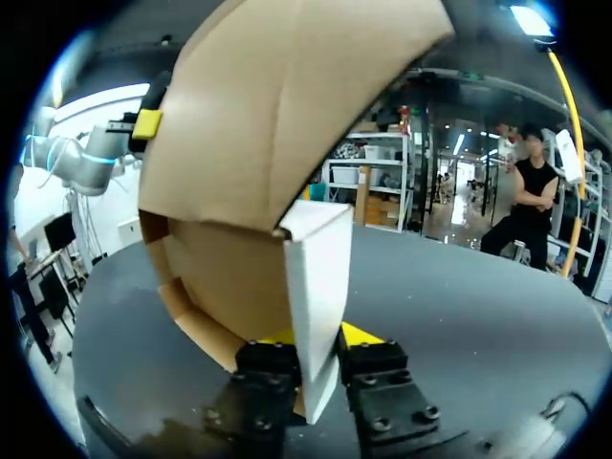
Which is the closer of the two, point x=442, y=294 or point x=373, y=167? point x=442, y=294
Point x=444, y=96 — depth? 2.17m
Where along the depth axis is point x=440, y=223, counting from the camera? 3.38m
